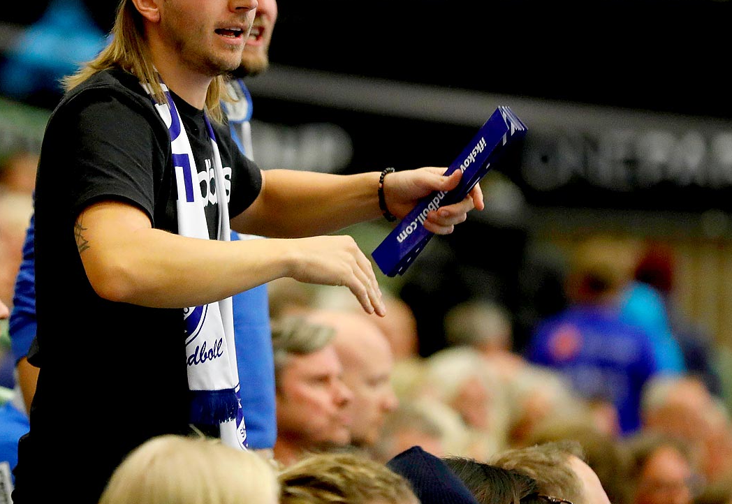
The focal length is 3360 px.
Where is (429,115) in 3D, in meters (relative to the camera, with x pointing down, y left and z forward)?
(-0.88, -0.41, 21.71)

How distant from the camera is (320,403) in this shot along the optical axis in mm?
8814

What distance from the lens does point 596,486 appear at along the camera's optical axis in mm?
7132

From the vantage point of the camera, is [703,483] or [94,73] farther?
[703,483]

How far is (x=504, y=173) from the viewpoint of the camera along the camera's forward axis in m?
22.5

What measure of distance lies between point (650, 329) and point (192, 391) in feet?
41.7

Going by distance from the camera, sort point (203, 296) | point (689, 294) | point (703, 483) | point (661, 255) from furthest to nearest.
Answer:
point (689, 294) > point (661, 255) > point (703, 483) > point (203, 296)

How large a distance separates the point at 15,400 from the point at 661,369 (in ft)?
31.7

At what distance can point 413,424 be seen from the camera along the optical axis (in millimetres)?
10557

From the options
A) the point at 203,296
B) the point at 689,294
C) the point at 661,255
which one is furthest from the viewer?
the point at 689,294

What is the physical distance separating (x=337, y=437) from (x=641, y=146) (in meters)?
13.5

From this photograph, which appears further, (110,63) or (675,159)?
(675,159)

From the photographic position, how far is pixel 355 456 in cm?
538

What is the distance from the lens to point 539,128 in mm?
22036

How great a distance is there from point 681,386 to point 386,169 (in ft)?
31.1

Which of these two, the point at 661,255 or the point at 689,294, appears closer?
the point at 661,255

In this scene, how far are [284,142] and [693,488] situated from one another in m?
9.73

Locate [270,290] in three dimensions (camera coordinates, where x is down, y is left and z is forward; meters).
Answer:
(0.12, 0.31, 10.88)

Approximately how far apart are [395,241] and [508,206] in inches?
651

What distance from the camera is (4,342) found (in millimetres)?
9239

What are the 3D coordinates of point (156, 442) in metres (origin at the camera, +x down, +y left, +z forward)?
(0.26, 0.29, 4.66)

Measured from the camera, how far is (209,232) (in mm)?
5652

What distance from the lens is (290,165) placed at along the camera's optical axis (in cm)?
2190
